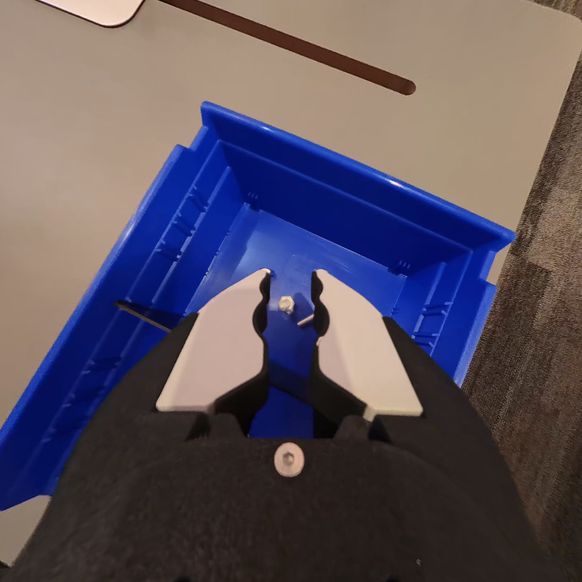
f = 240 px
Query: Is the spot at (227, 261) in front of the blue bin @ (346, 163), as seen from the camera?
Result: No
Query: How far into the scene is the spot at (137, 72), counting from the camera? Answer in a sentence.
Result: Its depth is about 28.3 centimeters.
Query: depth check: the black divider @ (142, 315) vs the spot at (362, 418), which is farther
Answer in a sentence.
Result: I'd go with the black divider @ (142, 315).
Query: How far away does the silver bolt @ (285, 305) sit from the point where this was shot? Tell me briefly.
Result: Roughly 22.4 centimeters from the viewpoint.
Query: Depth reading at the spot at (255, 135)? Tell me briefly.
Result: Estimated at 16.4 centimeters.
